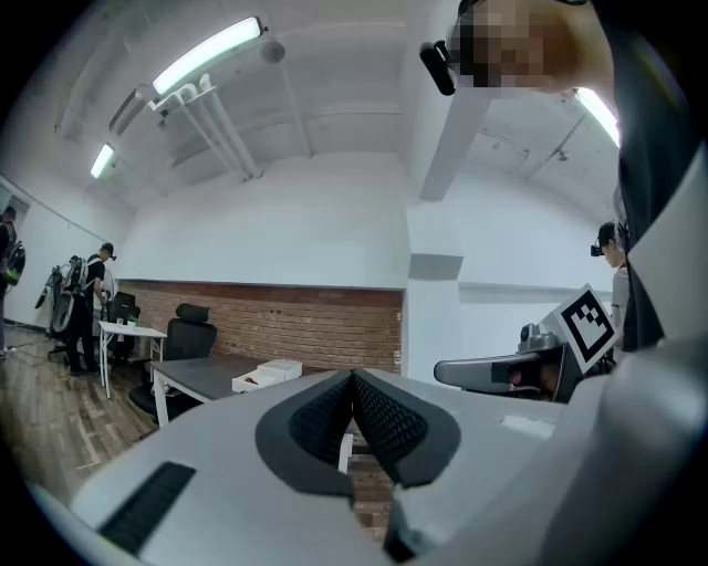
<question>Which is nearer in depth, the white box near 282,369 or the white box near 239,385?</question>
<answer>That would be the white box near 239,385.</answer>
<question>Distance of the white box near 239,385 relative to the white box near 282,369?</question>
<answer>My estimate is 13.9 in.</answer>
